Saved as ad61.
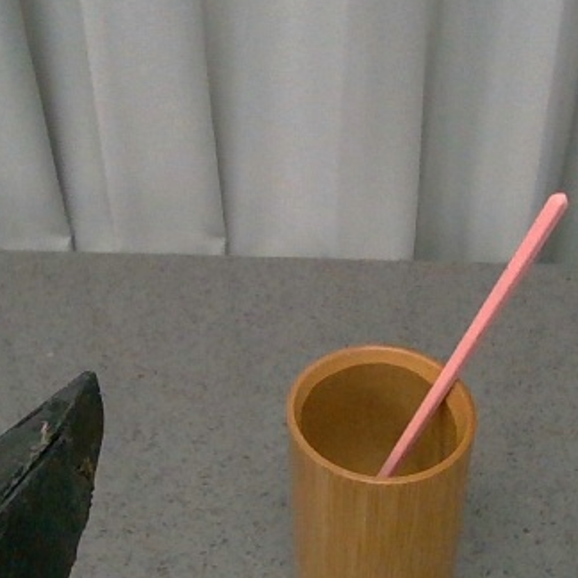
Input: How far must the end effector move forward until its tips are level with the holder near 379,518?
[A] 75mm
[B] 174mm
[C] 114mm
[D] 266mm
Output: C
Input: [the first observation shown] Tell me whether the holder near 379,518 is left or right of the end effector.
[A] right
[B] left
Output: A
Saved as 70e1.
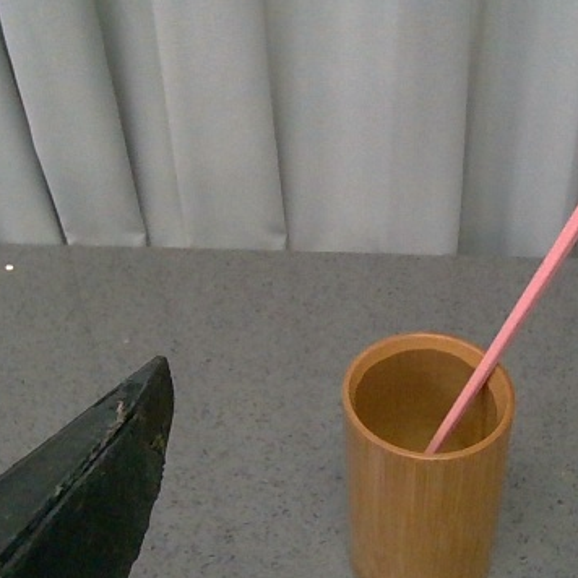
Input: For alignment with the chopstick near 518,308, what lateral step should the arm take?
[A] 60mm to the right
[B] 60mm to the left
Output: A
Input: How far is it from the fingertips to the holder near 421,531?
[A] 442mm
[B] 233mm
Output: B
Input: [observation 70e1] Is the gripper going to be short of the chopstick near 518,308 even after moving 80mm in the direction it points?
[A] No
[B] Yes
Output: B
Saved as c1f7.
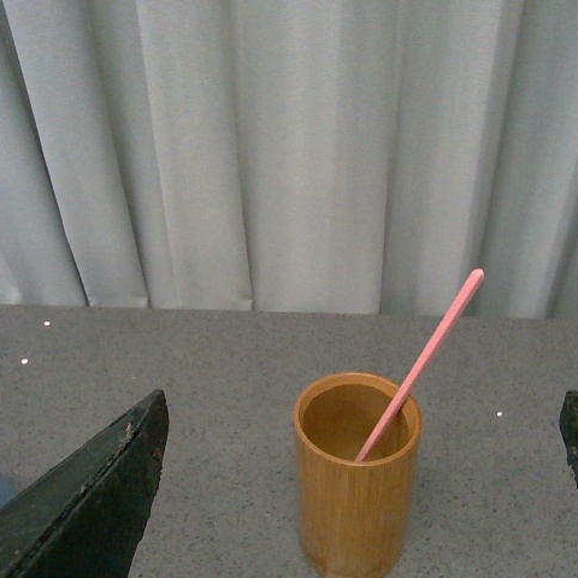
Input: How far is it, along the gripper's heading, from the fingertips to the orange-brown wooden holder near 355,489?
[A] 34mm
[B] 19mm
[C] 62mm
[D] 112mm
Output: D
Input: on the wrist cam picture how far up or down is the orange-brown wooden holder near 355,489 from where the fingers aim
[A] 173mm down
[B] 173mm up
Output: A
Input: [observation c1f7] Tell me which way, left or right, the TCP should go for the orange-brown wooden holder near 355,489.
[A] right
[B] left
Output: A
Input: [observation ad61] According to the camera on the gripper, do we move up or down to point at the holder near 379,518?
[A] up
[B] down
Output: B
